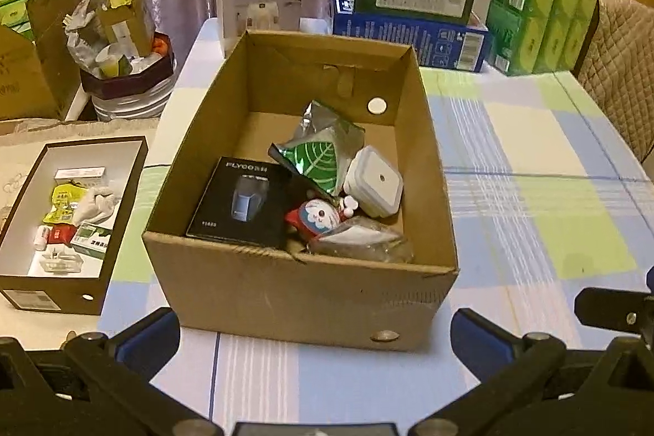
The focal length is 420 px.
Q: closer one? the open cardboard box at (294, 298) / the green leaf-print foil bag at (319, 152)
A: The open cardboard box
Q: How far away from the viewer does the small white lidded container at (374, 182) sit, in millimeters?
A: Roughly 425 millimeters
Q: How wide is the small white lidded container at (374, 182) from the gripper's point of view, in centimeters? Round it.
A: Roughly 7 centimeters
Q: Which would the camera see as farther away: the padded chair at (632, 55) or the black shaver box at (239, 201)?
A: The padded chair
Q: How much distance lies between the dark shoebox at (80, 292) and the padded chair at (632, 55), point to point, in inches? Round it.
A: Roughly 51 inches
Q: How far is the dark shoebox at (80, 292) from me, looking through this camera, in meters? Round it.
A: Roughly 0.57 meters
